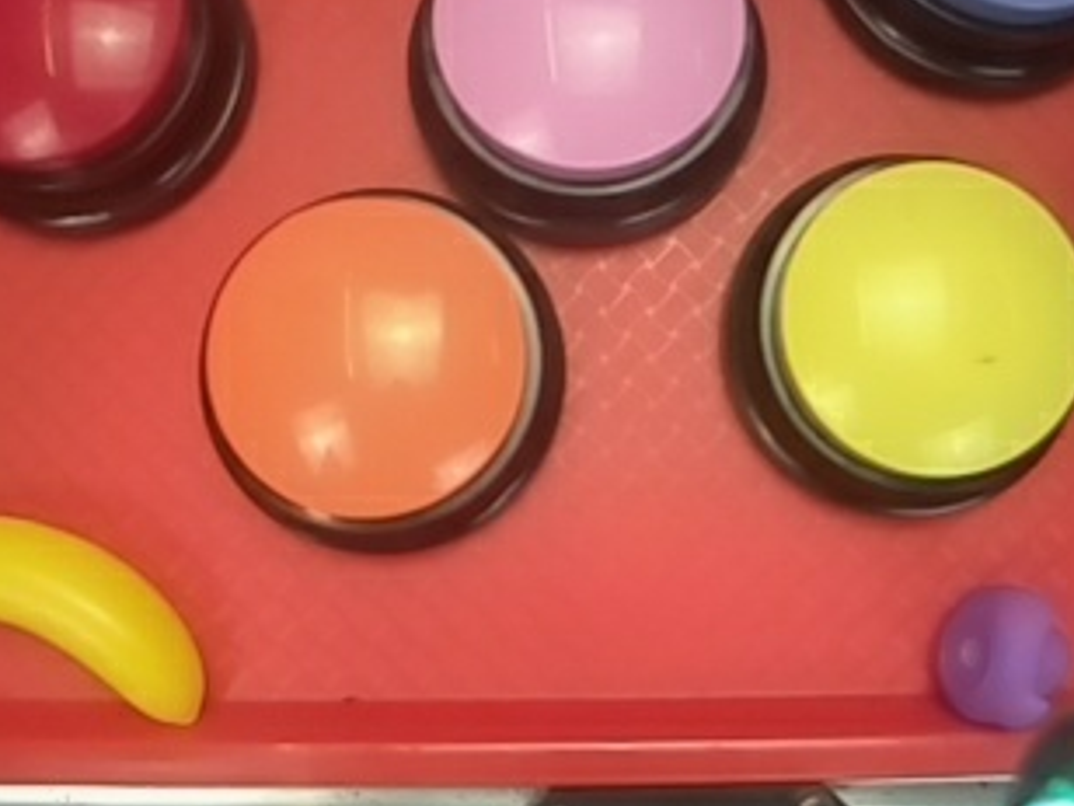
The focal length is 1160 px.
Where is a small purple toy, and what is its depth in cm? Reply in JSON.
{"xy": [999, 650], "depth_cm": 25.7}
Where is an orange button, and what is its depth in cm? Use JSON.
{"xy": [374, 354], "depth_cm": 24.8}
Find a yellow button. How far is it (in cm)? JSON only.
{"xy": [929, 322], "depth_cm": 25.0}
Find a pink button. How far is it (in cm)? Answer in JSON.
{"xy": [587, 29], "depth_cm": 25.6}
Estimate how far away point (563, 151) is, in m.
0.255
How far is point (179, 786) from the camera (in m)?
0.272
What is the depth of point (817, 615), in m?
0.285
